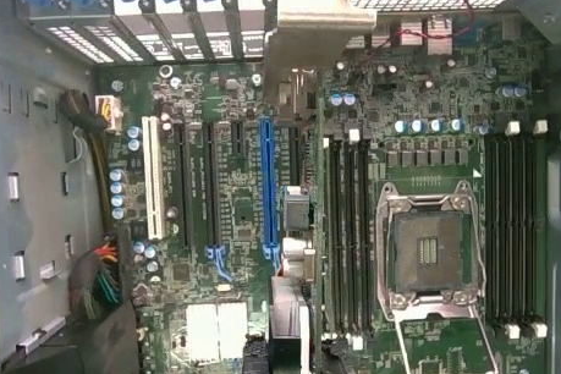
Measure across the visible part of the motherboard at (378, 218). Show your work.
Actual span ≈ 31.6 cm
Endpoints: (114, 220), (543, 217)
Span in pixels = √((543 - 114)² + (220 - 217)²) = 429 px
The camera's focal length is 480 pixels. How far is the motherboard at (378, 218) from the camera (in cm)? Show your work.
Distance = focal length · actual span / span in pixels = 480 · 31.6 / 429 = 35.4 cm
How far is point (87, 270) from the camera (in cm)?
29.2
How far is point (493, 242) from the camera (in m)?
0.355
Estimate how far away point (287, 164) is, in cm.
34.9
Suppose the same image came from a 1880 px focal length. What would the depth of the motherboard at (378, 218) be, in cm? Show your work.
Distance = focal length · actual span / span in pixels = 1880 · 31.6 / 429 = 138.5 cm
